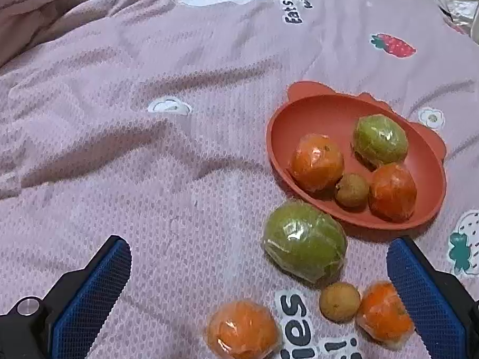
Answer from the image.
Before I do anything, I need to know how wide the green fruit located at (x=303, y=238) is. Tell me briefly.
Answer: It's about 5.4cm across.
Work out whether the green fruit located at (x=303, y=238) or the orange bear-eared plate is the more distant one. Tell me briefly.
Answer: It would be the orange bear-eared plate.
